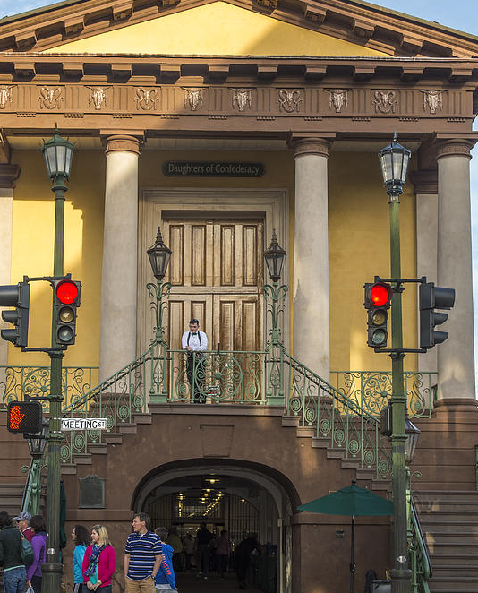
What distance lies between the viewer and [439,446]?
68.7ft

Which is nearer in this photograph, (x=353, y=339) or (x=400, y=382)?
(x=400, y=382)

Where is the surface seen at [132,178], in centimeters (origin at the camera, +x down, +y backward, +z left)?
(-239, -2218, 218)

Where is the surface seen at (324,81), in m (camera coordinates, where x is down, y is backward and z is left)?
(-4.45, -22.64, -1.77)

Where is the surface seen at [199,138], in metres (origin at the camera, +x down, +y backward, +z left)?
(-3.39, -23.45, 0.86)

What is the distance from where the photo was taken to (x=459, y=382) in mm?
21471

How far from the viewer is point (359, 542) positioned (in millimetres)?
18700

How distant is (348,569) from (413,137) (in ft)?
30.0

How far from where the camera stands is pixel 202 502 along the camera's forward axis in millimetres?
37893

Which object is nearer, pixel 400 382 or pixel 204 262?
pixel 400 382

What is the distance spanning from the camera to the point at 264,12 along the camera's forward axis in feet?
76.3

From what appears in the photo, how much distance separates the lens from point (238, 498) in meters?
35.7

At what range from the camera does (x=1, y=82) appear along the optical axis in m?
22.3

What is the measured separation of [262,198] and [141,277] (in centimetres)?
328

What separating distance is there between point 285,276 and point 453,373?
4765 millimetres

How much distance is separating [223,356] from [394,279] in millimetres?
10032

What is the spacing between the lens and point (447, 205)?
22169 mm

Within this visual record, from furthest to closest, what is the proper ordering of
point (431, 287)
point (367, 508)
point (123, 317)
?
point (123, 317), point (367, 508), point (431, 287)

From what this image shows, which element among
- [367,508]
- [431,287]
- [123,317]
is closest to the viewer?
[431,287]

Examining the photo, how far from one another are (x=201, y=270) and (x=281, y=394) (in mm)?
5375

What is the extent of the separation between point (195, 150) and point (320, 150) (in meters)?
3.32

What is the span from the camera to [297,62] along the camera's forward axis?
877 inches

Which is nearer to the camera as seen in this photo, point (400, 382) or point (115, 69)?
point (400, 382)
